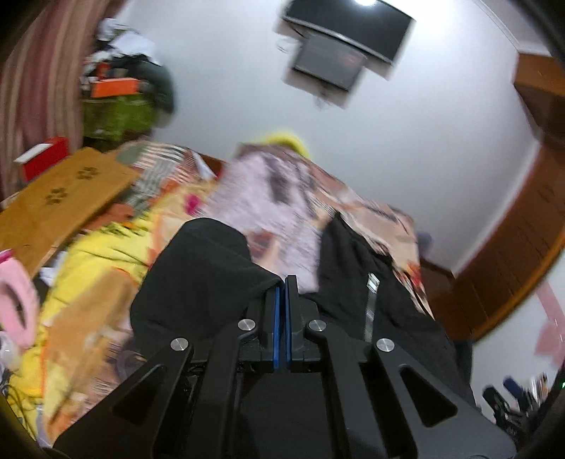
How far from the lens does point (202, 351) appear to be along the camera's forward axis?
0.213 ft

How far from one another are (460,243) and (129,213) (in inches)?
98.53

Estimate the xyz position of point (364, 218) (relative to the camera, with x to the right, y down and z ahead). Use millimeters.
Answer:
(269, -32, 682)

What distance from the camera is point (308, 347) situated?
69mm

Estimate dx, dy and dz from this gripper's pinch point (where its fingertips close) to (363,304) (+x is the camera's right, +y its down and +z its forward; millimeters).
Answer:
(142, 101, 216)

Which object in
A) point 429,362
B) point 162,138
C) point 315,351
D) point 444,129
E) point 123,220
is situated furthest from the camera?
point 162,138

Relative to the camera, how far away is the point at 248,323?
0.08 meters

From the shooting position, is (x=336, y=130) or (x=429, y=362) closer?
(x=429, y=362)

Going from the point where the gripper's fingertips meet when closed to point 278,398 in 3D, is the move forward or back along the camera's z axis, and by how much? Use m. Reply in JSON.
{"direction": "forward", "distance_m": 0.083}

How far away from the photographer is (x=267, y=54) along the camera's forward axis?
100.9cm

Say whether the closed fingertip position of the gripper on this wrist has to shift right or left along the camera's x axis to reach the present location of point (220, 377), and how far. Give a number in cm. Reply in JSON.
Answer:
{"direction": "left", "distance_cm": 1.8}

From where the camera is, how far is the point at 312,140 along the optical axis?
4.344 ft

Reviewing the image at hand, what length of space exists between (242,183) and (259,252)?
182 millimetres

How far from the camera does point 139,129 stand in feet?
3.63

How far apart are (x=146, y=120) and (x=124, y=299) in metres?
1.40

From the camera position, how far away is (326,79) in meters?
1.01

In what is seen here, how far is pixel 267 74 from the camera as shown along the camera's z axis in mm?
1090

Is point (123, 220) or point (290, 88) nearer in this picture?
point (123, 220)

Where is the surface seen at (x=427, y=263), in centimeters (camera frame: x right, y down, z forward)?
(143.9, 35.4, 180.3)

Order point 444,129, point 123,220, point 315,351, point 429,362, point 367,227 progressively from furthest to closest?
point 444,129
point 367,227
point 123,220
point 429,362
point 315,351

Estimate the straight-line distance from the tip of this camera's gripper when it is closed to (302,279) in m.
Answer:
0.28

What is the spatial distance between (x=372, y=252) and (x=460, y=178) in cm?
153.3

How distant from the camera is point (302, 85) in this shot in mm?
1114

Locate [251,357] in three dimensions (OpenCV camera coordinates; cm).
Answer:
(-1.1, 4.4, 6.4)

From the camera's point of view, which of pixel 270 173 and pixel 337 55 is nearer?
pixel 270 173

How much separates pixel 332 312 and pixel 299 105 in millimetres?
1252

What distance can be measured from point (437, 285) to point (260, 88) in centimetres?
220.4
